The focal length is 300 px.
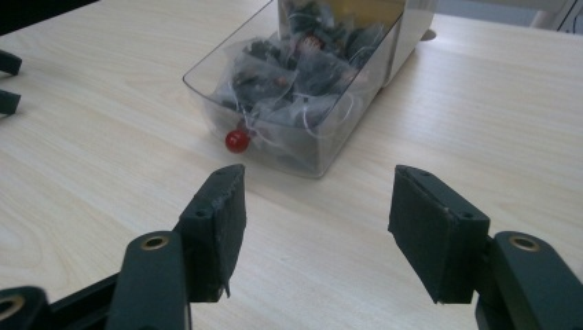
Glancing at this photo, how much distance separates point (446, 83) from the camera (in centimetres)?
32.1

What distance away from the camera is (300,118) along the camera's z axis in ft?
0.648

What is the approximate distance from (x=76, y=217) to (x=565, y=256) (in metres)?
0.331

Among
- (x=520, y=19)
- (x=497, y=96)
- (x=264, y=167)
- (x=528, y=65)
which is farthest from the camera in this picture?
(x=520, y=19)

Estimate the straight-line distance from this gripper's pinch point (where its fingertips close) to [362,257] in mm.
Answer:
100

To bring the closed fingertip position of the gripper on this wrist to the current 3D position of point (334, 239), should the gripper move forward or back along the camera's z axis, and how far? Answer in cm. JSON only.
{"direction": "forward", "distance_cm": 8.6}

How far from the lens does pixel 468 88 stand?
313 millimetres

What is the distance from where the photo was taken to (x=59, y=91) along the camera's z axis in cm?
33.6

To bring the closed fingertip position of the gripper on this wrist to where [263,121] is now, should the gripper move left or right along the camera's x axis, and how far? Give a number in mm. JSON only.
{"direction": "left", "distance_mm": 27}

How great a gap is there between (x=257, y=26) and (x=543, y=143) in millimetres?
269

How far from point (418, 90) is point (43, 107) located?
398 millimetres

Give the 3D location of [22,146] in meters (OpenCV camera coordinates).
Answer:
(-0.247, -0.017, 0.274)

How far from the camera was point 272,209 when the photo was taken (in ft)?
0.711

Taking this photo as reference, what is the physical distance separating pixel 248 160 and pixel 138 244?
0.187 m

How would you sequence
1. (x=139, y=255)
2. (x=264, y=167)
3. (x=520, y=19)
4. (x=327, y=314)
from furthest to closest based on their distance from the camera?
(x=520, y=19) > (x=264, y=167) > (x=327, y=314) > (x=139, y=255)

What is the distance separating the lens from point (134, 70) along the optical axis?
1.190ft

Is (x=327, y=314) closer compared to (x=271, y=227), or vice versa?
(x=327, y=314)

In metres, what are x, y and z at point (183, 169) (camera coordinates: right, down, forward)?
(-0.089, 0.004, 0.247)

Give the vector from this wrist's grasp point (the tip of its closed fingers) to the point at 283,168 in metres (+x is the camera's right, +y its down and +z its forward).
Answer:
(-0.014, -0.004, 0.121)

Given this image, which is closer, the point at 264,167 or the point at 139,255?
the point at 139,255

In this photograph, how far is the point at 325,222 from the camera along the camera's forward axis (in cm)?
20.8

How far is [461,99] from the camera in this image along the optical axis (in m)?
0.300

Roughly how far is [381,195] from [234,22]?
1.200 feet

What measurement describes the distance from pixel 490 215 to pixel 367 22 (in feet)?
0.617

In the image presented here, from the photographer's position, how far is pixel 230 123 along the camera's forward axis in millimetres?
220

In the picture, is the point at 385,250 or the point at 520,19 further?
the point at 520,19

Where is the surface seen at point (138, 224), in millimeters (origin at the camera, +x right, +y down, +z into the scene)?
(-109, 43, 211)
